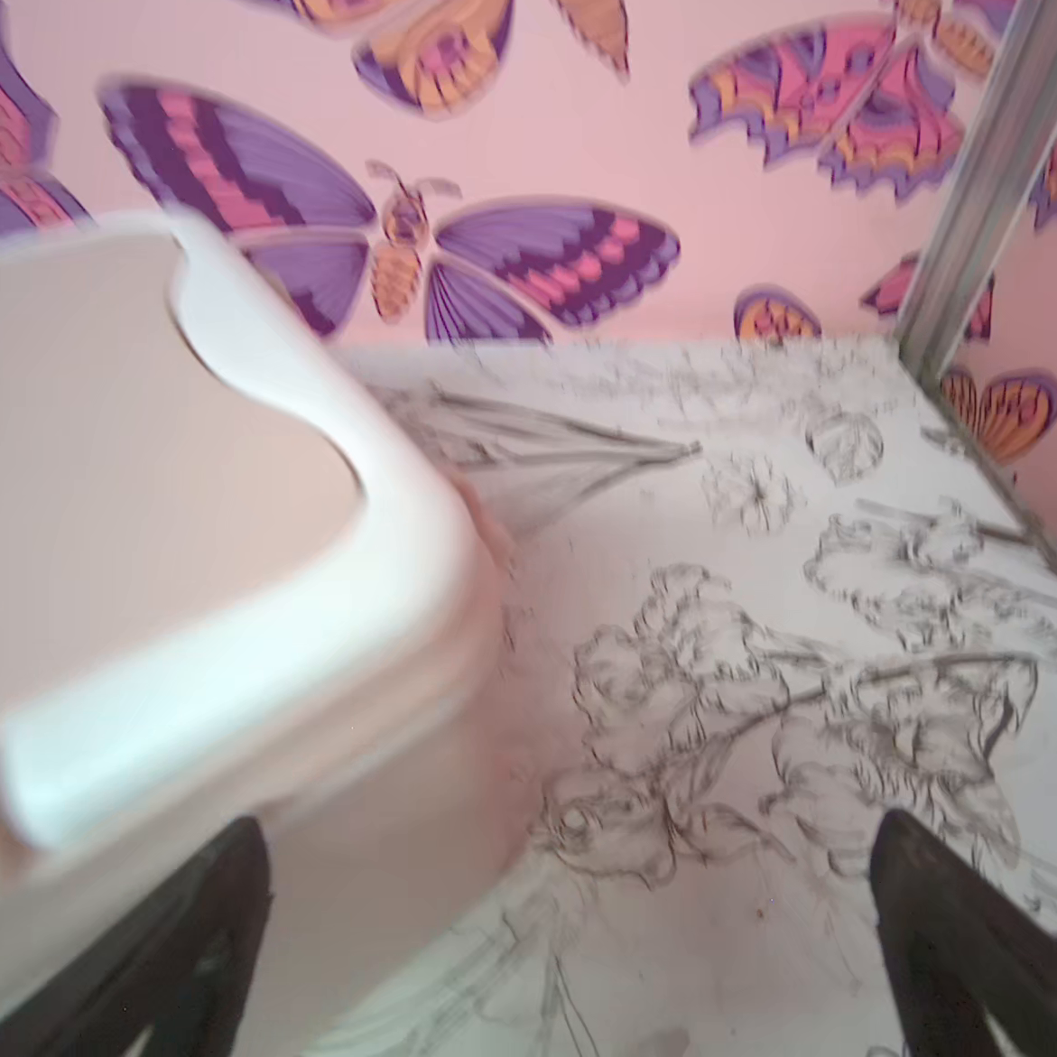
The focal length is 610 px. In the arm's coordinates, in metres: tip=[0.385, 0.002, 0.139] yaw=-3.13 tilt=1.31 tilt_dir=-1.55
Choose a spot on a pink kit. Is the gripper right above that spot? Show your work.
Pink kit: pixel (42, 536)
Going straight down, the gripper lands at: (572, 1037)
Gap right in the picture ~ -0.095 m
Gap up in the picture ~ 0.040 m
Picture right, in the arm's axes = (cos(yaw), sin(yaw)) = (cos(-3.13), sin(-3.13)) = (-1.000, -0.012)
Picture up, in the arm's axes = (-sin(yaw), cos(yaw)) = (0.012, -1.000)
Move = gap right * picture right + gap up * picture up = -0.095 * (-1.000, -0.012) + 0.040 * (0.012, -1.000) = (0.095, -0.039) m
Target = tip + move = (0.385, 0.002) + (0.095, -0.039) = (0.480, -0.037) m
Distance to move = sqrt(0.095**2 + (-0.039)**2) = 0.103 m
Lined up (within 0.02 m)? 0.103 >= 0.02, so no
